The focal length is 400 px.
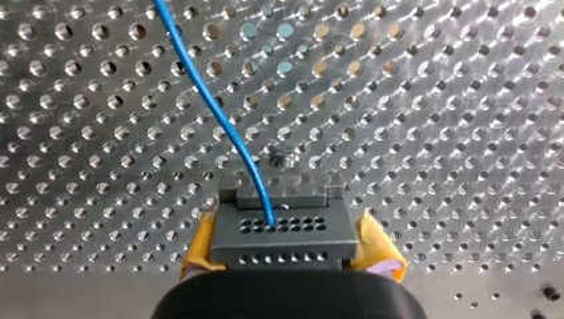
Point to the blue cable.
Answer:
(220, 113)

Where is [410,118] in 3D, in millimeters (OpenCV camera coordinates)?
(77, -32, 245)

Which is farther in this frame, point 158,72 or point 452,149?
point 452,149

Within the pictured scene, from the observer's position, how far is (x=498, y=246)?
11.61 inches

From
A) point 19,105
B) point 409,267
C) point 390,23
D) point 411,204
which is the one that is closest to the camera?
point 390,23

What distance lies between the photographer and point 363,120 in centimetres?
24.5

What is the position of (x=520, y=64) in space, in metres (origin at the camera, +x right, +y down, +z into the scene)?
(0.135, -0.060, 0.229)

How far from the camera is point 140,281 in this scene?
0.31 metres

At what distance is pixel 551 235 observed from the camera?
0.29 metres

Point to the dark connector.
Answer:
[282,233]

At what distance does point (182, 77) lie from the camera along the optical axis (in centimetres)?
23.1

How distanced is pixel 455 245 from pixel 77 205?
0.27 m

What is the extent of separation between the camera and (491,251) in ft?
0.98

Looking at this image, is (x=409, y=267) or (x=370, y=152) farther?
(x=409, y=267)

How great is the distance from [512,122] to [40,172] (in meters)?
0.30

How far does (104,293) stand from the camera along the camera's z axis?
1.037ft

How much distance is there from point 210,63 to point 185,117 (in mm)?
38

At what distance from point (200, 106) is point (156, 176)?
0.06 metres

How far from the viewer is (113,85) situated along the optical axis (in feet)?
0.77
